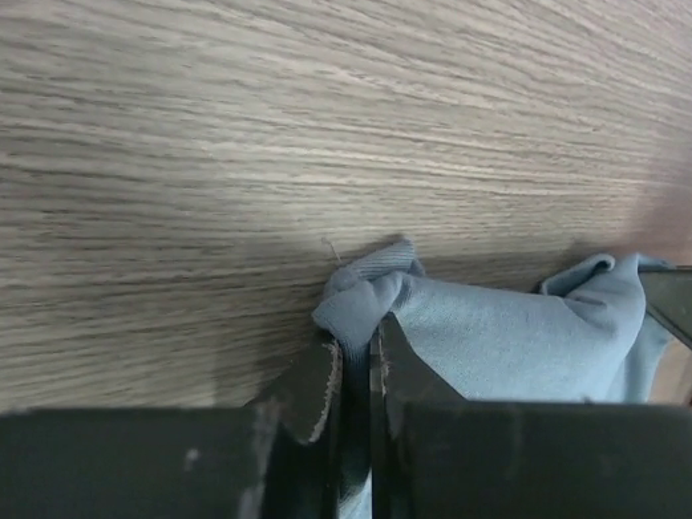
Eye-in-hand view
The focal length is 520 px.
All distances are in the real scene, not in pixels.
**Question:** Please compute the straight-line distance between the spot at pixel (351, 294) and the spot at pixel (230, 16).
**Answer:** From the spot at pixel (351, 294) to the spot at pixel (230, 16) it is 7.0 cm.

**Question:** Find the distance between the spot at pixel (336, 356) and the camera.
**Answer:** The range from the camera to the spot at pixel (336, 356) is 10.9 cm.

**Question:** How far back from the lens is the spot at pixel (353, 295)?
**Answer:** The camera is separated from the spot at pixel (353, 295) by 13.5 cm.

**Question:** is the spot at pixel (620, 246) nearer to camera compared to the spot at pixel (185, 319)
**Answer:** No

